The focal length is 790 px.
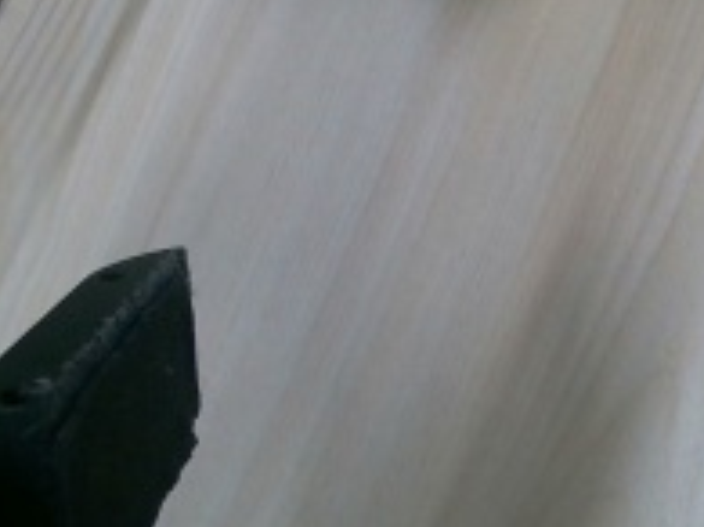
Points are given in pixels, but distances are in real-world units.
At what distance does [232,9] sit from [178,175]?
0.044 metres

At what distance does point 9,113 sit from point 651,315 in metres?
0.165

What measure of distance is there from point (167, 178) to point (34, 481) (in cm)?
13.4

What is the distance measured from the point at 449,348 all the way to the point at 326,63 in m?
0.075

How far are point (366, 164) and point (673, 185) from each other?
0.070 metres

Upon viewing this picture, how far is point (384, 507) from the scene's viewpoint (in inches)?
6.85

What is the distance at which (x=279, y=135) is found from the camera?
0.191 m

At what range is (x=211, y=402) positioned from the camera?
185mm

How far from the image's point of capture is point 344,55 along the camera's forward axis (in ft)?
0.623

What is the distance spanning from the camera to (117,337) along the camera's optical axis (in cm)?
8.1

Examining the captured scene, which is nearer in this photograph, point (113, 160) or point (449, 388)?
point (449, 388)

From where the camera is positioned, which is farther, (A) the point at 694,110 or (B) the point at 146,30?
(B) the point at 146,30

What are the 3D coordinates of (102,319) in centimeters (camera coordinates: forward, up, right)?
(8.2, -0.6, -2.5)

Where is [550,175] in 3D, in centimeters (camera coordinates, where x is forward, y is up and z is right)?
(17.6, 2.0, 4.5)

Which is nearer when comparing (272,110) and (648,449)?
(648,449)

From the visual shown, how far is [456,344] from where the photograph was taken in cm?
17.5

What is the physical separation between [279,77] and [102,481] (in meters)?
0.134

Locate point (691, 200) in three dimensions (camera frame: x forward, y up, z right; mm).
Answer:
(168, 14, 76)

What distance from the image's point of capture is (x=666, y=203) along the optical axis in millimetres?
169

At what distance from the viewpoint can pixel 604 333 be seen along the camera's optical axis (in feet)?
0.554

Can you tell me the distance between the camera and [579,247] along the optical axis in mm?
172
